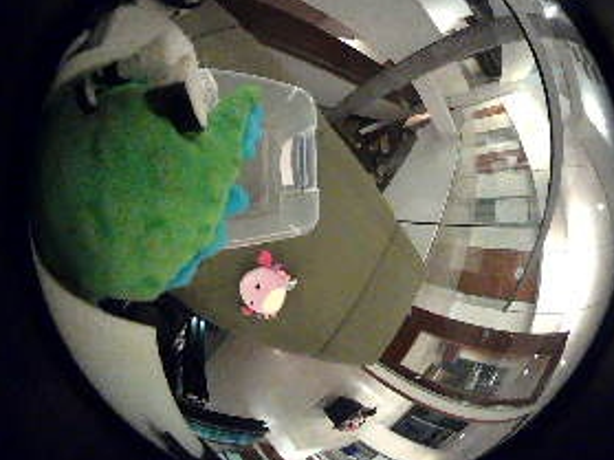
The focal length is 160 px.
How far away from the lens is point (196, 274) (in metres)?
0.41

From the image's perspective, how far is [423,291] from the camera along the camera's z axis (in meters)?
1.90

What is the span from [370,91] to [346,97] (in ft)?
2.68

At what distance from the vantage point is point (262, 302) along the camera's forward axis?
0.39 meters

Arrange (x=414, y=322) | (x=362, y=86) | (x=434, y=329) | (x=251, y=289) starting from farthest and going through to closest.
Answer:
(x=362, y=86) → (x=414, y=322) → (x=434, y=329) → (x=251, y=289)

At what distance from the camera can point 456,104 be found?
9.308 ft

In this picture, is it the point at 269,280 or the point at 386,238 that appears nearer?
the point at 269,280

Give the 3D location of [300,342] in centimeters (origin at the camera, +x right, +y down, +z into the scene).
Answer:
(-3.4, 42.5, 57.2)

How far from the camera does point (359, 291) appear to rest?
677 mm

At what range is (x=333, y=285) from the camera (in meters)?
0.60

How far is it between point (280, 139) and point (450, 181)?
3.56 meters

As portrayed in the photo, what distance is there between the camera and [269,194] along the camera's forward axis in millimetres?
444

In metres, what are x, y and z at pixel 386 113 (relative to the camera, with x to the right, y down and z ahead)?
(2.788, -4.083, 4.482)

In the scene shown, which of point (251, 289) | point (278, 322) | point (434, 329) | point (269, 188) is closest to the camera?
point (251, 289)

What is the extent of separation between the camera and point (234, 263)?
44.3 centimetres

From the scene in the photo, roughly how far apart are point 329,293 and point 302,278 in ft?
0.44

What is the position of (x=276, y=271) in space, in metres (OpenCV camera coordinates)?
(-0.078, 0.106, 0.419)

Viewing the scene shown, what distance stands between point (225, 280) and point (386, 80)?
194.80 inches

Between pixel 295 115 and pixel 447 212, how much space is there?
3.23 metres

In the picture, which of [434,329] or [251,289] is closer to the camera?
[251,289]

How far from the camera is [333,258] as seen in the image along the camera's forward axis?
58.5 centimetres

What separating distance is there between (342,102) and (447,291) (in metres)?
5.29
